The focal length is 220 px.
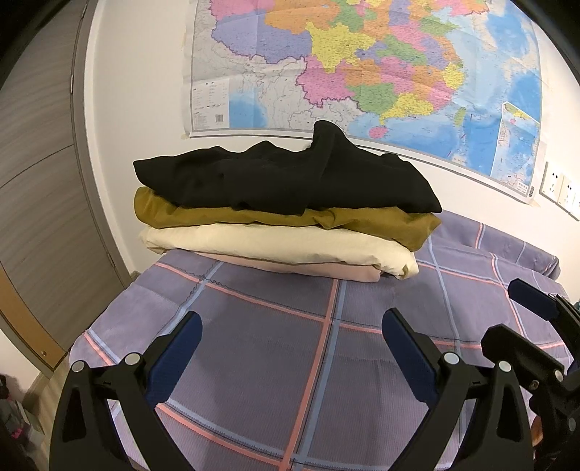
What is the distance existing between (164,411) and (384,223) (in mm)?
325

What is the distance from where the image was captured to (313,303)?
273 millimetres

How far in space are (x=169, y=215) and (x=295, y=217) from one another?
0.20 metres

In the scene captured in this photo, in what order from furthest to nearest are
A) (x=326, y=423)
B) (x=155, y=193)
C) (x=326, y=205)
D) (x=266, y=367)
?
(x=155, y=193) → (x=326, y=205) → (x=266, y=367) → (x=326, y=423)

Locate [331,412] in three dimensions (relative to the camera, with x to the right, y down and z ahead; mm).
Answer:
(37, 151, 162)

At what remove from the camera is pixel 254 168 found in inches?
10.63

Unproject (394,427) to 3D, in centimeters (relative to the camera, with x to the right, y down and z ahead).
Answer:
(9.7, 16.9, 14.2)

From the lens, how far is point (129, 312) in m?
0.23

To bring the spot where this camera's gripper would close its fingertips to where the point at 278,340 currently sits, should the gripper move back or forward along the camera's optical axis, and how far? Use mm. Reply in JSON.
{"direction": "forward", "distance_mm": 98}

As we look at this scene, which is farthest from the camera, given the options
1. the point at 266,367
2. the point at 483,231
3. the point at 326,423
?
the point at 483,231

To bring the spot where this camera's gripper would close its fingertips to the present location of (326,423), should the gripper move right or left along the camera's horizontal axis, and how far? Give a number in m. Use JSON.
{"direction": "right", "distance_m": 0.032}

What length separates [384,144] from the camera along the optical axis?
0.44 metres

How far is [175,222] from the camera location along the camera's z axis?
0.32 metres

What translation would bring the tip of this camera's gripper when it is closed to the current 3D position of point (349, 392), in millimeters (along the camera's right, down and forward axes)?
(57, 106, 49)

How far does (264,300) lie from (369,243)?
0.15 metres

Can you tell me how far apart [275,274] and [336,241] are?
0.10m

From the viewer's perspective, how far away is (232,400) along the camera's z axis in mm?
167

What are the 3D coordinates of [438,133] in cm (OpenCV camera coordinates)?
(33.2, -25.7, 37.8)

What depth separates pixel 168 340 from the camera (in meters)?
0.08

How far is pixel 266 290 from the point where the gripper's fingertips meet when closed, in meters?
0.16

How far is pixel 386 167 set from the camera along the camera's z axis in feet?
0.91

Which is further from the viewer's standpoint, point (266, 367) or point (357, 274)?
point (357, 274)

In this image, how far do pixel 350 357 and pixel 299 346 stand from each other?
5.6 centimetres

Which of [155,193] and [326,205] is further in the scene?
[155,193]

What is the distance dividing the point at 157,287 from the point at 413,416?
0.35 m

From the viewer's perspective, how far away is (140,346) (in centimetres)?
19.7
